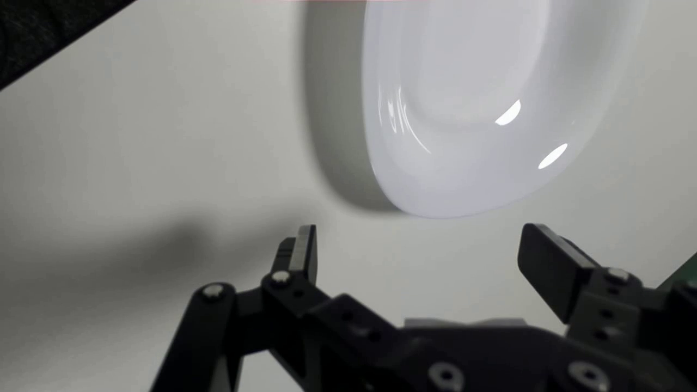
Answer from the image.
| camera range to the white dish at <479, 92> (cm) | 25.1 |
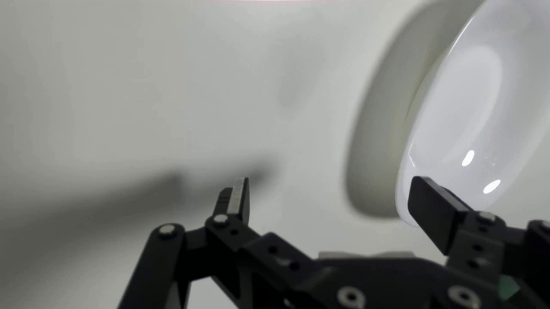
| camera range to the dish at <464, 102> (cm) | 26.0 |
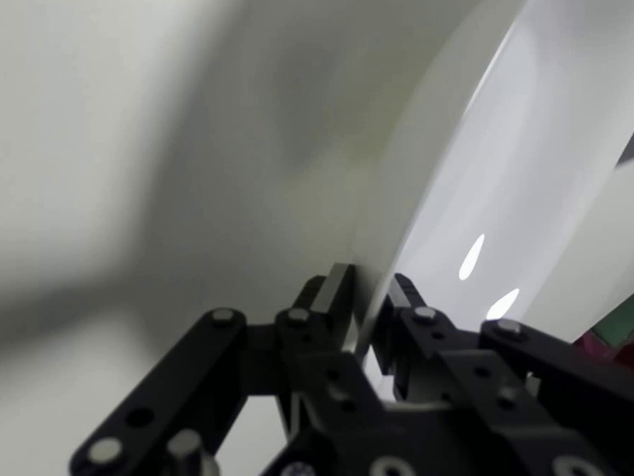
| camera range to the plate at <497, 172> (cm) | 24.3 |
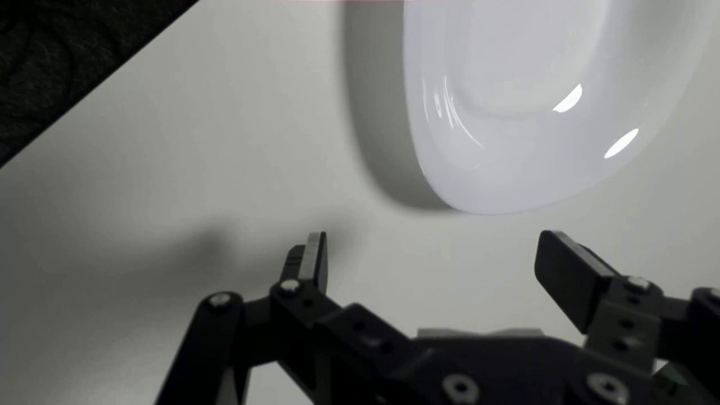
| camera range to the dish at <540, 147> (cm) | 25.3 |
